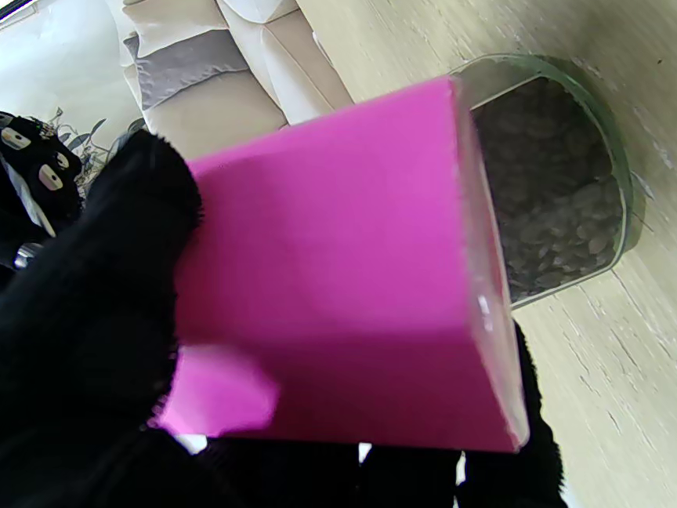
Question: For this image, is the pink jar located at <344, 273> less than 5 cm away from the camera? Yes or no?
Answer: no

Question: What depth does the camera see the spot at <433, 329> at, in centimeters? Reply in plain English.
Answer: 7.0 cm or so.

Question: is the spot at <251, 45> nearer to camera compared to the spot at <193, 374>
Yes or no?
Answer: no

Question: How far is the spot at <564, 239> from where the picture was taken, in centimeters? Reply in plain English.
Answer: 17.9 cm, roughly.

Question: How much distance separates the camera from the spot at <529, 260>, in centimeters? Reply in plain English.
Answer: Estimated at 18.1 cm.

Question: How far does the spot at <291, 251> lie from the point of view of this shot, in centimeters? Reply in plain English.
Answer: Close to 8.4 cm.

